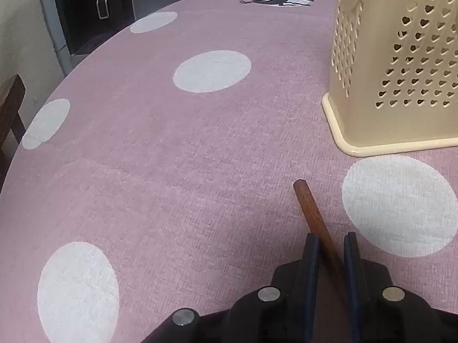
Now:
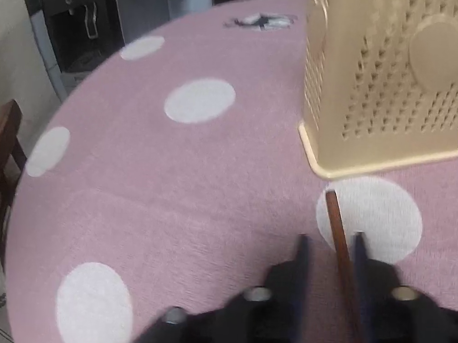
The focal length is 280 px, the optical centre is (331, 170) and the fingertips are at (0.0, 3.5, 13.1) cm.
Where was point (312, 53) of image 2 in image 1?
[346, 11]
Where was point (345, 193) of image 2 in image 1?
[376, 172]
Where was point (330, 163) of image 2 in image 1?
[359, 137]
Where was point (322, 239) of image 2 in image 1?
[349, 222]
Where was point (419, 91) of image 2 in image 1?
out of view
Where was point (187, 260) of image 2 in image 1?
[186, 242]
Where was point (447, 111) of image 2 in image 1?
out of view
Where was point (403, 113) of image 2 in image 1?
[443, 85]
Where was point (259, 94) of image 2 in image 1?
[277, 65]
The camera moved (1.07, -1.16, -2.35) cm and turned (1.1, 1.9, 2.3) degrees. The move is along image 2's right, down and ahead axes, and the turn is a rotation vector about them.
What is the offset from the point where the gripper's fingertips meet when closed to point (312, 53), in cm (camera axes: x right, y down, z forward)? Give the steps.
Same point in image 1: (346, 11)
Lens distortion: too large to triangulate
Depth by eye ≈ 15.3 cm
Right of the camera ≈ -1.1 cm
Down from the camera ≈ -6.8 cm
From the fingertips = (right, down, depth) − fingertips = (-1.1, -6.8, 15.3) − (0.0, 3.5, 13.1) = (-1.1, -10.3, 2.2) cm
Between the fingers? no
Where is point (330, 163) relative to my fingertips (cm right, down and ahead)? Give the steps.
Same point in image 1: (359, 137)
Lens distortion: small
Without the rotation = (359, 137) rotated by (-1.1, -1.9, -2.3) degrees = (348, 142)
Parallax in y = 142 − 163 = -21 px
Pixels from centre = 142 − 170 = -28 px
Depth = (focal length × move down − pixels from centre × move ahead) ÷ parallax = (280 × (-1.16) − (-28) × (-2.35)) ÷ (-21) = (-324.8 − 65.8) ÷ (-21) = -390.6 ÷ (-21) = 18.6 cm
Right of the camera = (x − centre x) × depth ÷ focal length = (330 − 331) × 18.6 ÷ 280 = -0.1 cm
Down from the camera = (y − centre y) × depth ÷ focal length = (163 − 170) × 18.6 ÷ 280 = -0.5 cm
From the fingertips = (right, down, depth) − fingertips = (-0.1, -0.5, 18.6) − (0.0, 3.5, 13.1) = (-0.1, -4.0, 5.5) cm
Between the fingers? no
